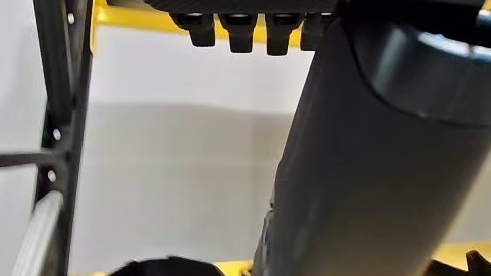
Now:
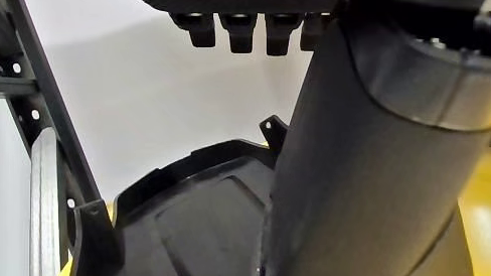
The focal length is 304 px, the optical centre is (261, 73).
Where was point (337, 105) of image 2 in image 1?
on the gripper
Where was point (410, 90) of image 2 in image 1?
on the gripper
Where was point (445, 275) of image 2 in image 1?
out of view
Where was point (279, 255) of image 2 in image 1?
on the gripper
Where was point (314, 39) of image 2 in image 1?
on the gripper
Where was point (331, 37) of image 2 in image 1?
on the gripper
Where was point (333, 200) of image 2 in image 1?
on the gripper
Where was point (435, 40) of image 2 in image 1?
on the gripper
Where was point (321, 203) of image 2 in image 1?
on the gripper
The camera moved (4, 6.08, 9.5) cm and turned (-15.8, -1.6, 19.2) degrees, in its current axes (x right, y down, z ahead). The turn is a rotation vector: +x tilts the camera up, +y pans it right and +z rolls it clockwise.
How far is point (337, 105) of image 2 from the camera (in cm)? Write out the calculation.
Same point in image 1: it moves with the camera, so can't triangulate
Estimated depth ≈ 6.5 cm
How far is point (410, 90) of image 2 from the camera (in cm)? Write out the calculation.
Same point in image 1: it moves with the camera, so can't triangulate
Estimated depth ≈ 5.5 cm
